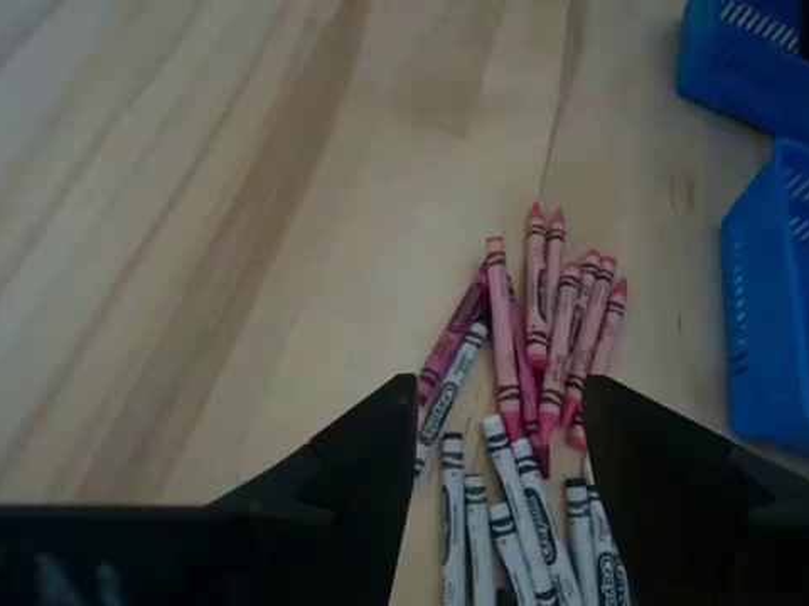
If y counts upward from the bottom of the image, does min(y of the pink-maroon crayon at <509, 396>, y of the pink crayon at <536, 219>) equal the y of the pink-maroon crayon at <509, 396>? yes
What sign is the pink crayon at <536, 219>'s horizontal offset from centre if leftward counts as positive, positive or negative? negative
